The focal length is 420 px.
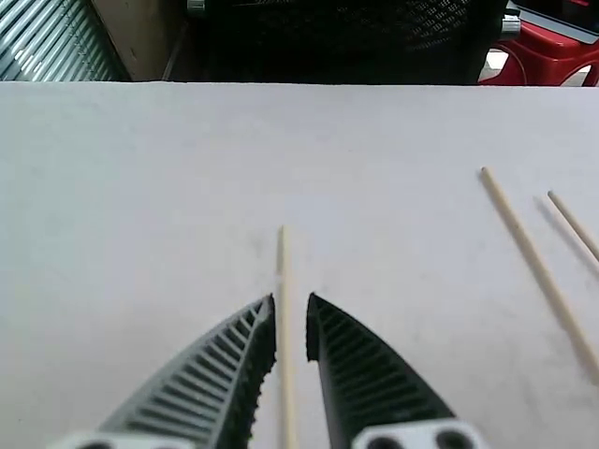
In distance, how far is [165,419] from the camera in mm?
85

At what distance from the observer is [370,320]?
0.793 ft

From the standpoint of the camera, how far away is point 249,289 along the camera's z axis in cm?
25.2

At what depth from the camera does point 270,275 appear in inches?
10.14
